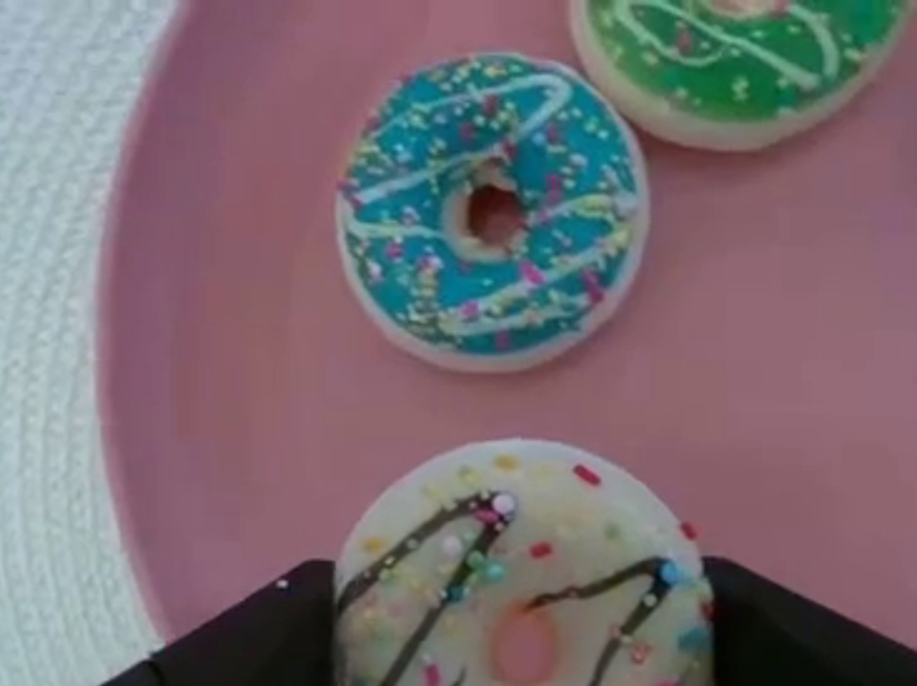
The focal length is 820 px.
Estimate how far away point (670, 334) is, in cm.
13.1
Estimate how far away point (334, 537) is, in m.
0.133
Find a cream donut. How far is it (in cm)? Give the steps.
Position in the image: (522, 587)
Endpoints: (336, 650), (710, 650)
Apparent size = 710 - 336 = 374 px
Physical size ≈ 4.2 cm
Depth = focal length · physical size / apparent size = 820 · 4.2 / 374 = 9.2 cm
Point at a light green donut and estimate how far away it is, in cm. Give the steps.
Position in the image: (727, 73)
Endpoints: (590, 75), (868, 75)
Apparent size = 868 - 590 = 278 px
Physical size ≈ 3.9 cm
Depth = focal length · physical size / apparent size = 820 · 3.9 / 278 = 11.5 cm
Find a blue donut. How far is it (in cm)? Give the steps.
Position in the image: (494, 121)
Endpoints: (492, 53), (492, 369)
Apparent size = 369 - 53 = 316 px
Physical size ≈ 4.7 cm
Depth = focal length · physical size / apparent size = 820 · 4.7 / 316 = 12.2 cm
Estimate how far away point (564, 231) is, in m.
0.120
